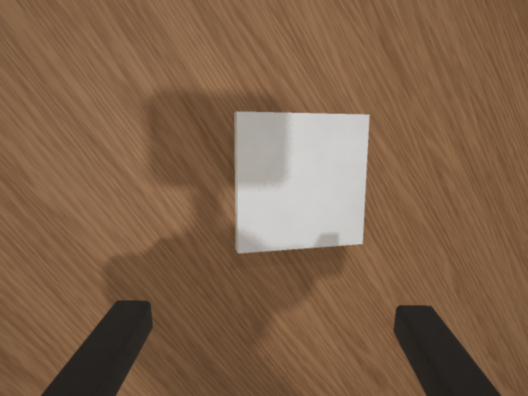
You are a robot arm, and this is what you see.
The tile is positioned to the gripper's right.
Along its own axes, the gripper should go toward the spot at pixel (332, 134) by 0.03 m right and 0.05 m up.
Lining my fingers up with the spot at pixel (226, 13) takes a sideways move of 0.03 m left.
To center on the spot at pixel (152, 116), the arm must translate left.
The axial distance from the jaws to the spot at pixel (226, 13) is 0.11 m.
